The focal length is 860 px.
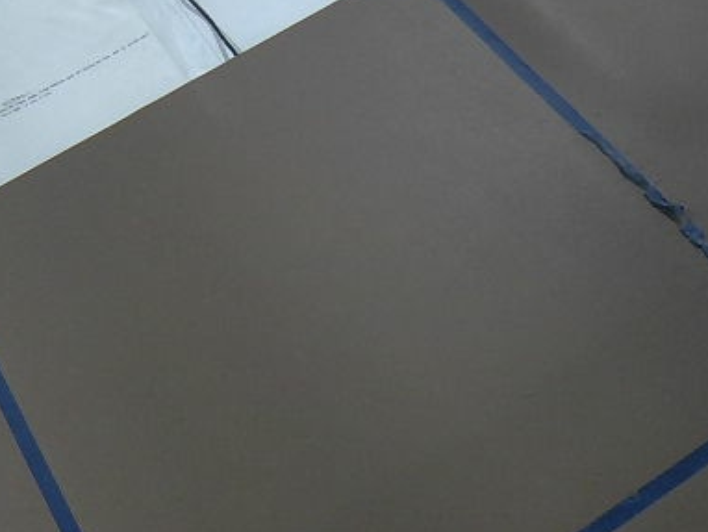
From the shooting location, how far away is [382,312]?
52.1 centimetres

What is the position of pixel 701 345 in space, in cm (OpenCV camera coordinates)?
(19.7, 4.6, 49.9)

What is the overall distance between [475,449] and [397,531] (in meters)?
0.063

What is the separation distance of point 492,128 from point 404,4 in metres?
0.127

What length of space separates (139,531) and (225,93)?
308mm

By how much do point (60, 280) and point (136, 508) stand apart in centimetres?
16.2

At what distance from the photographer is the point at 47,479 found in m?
0.479

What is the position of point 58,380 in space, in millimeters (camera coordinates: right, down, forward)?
(-179, 69, 509)

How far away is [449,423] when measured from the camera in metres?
0.484

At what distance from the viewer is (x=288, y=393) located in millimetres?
498

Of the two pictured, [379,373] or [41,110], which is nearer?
[379,373]

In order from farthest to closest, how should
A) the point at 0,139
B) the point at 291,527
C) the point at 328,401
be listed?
the point at 0,139 → the point at 328,401 → the point at 291,527

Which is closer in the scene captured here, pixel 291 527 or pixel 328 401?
pixel 291 527

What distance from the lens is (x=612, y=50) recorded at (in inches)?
24.01

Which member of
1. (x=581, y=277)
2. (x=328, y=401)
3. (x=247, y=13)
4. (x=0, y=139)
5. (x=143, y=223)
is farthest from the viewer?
(x=247, y=13)

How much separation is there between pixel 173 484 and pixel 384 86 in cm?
30.5

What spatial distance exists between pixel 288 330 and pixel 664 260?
229 millimetres

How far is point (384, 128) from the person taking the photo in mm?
589

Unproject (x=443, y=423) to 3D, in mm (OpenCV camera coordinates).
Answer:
(51, 89, 484)

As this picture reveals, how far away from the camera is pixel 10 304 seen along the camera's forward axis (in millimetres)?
538

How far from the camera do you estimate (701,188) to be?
55.1 centimetres

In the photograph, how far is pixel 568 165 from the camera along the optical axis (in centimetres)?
56.6
